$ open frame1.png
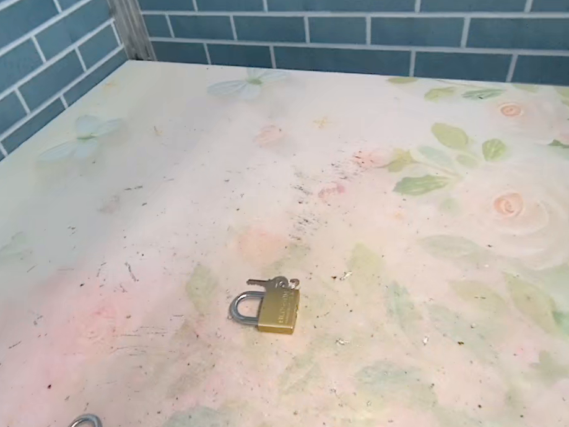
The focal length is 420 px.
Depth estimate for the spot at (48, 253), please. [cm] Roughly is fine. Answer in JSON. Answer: {"result_cm": 41}
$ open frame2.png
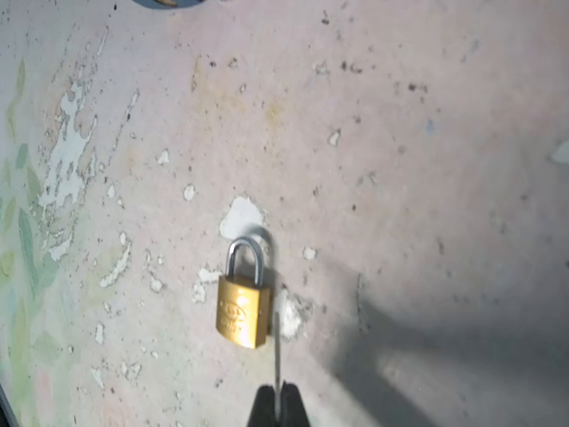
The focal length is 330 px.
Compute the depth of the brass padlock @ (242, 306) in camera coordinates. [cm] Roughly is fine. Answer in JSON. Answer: {"result_cm": 12}
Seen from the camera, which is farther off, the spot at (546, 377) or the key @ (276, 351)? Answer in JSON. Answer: {"result": "key @ (276, 351)"}
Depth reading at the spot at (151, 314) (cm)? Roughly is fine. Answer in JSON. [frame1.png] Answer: {"result_cm": 34}
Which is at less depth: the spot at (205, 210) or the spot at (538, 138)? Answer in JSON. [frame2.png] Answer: {"result": "spot at (538, 138)"}
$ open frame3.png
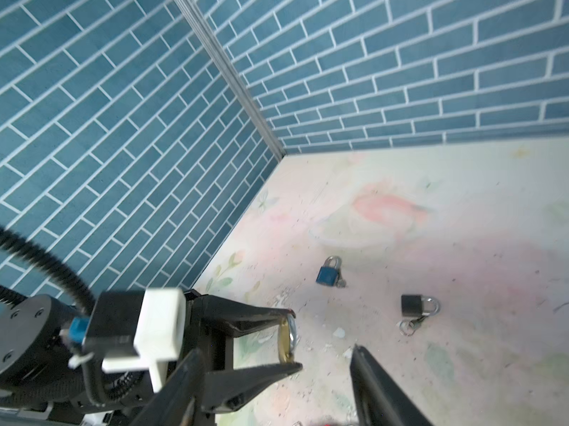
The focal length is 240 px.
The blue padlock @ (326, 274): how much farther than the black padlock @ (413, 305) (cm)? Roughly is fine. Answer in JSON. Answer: {"result_cm": 11}
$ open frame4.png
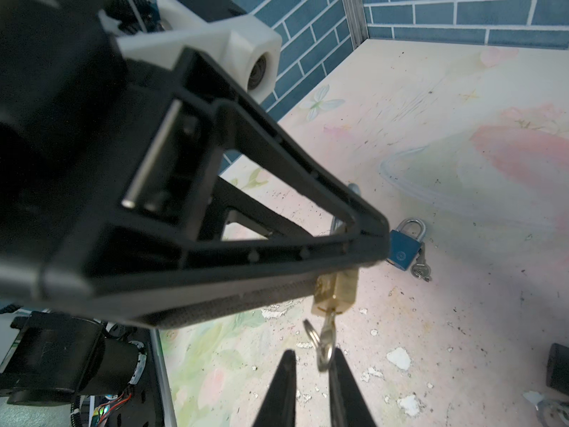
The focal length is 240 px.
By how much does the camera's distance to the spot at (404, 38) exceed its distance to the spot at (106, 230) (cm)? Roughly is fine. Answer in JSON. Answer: {"result_cm": 51}
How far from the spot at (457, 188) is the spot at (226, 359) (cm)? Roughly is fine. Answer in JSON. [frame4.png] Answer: {"result_cm": 36}
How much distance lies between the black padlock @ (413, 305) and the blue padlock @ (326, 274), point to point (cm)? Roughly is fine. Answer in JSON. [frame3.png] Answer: {"result_cm": 16}
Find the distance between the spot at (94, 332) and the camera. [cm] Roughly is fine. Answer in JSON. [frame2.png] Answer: {"result_cm": 20}
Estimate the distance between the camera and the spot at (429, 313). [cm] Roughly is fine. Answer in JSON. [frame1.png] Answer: {"result_cm": 31}
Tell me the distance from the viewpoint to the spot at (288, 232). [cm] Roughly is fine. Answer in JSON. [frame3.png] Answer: {"result_cm": 65}
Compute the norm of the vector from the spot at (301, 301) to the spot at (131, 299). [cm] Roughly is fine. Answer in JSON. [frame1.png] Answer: {"result_cm": 15}
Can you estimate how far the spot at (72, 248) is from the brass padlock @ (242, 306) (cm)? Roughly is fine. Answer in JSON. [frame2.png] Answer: {"result_cm": 15}
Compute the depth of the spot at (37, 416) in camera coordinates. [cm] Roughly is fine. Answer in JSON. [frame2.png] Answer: {"result_cm": 25}
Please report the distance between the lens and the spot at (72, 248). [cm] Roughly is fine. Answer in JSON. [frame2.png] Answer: {"result_cm": 21}
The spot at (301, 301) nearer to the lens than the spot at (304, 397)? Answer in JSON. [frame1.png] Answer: {"result": false}
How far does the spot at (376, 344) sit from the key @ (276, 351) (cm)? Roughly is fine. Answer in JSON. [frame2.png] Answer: {"result_cm": 4}
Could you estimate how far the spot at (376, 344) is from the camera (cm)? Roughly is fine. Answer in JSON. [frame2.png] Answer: {"result_cm": 10}
